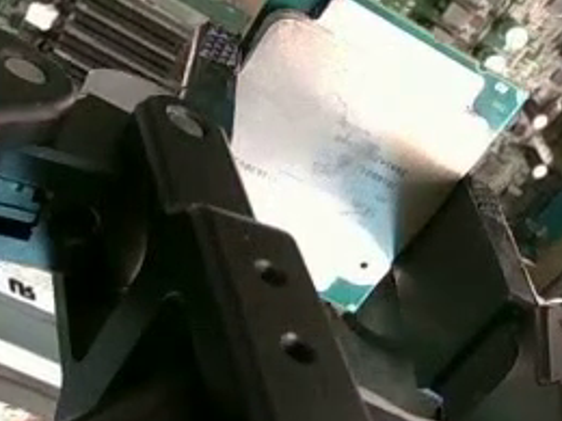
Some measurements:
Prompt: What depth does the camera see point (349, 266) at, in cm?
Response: 16.5 cm

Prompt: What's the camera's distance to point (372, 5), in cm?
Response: 14.0 cm

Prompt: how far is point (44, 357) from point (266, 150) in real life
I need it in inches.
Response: 4.0 in

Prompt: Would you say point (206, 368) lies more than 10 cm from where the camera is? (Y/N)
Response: N

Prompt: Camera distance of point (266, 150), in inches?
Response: 5.9 in

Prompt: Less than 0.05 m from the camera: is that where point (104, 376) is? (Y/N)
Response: N

